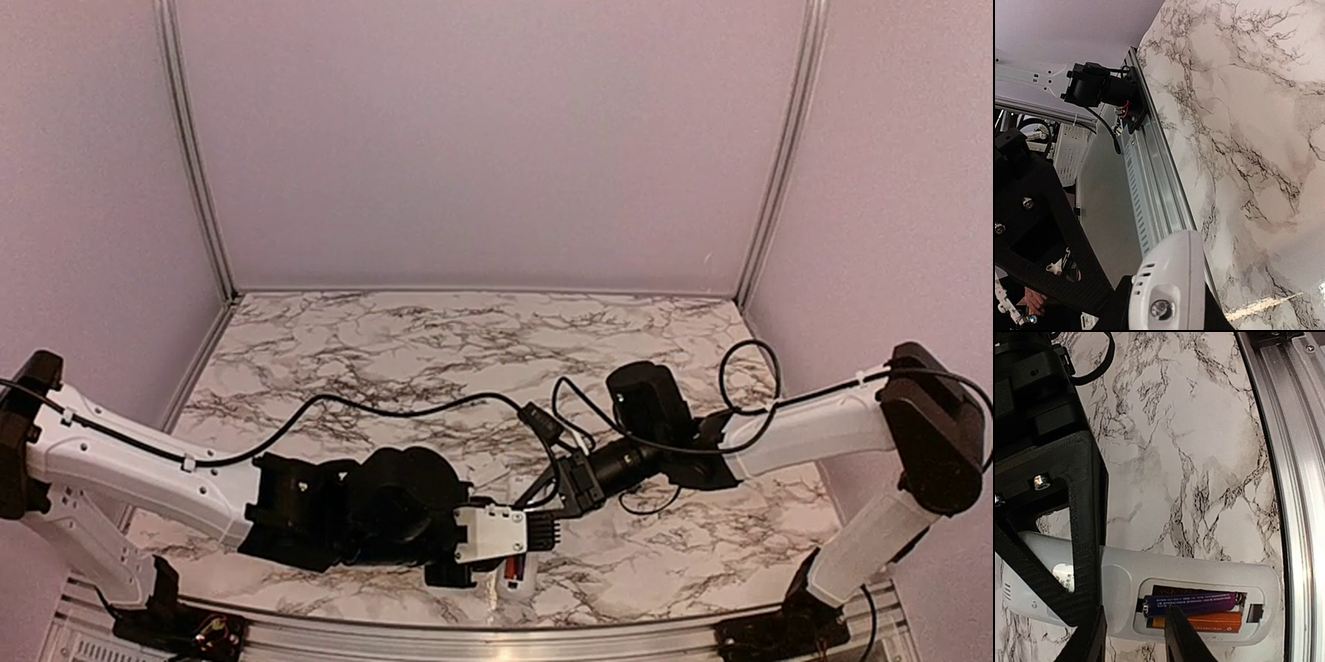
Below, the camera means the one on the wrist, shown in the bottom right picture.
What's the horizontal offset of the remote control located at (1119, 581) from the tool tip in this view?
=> Left: 0.7 centimeters.
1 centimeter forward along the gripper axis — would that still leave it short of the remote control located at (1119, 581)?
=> Yes.
